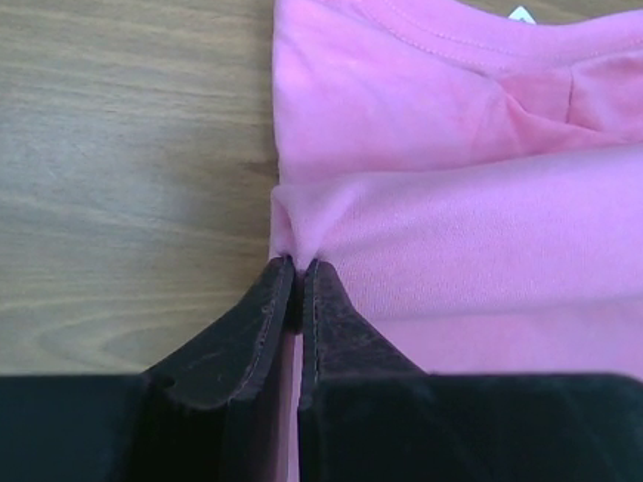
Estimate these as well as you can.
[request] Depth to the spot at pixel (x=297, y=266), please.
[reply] Approximately 5.6 inches.
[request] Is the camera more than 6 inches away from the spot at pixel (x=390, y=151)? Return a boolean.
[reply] True
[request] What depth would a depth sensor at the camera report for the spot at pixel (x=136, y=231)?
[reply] Approximately 8.7 inches.
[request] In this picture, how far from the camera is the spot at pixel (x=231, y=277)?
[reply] Approximately 9.1 inches.
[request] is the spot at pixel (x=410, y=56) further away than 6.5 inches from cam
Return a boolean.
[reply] True
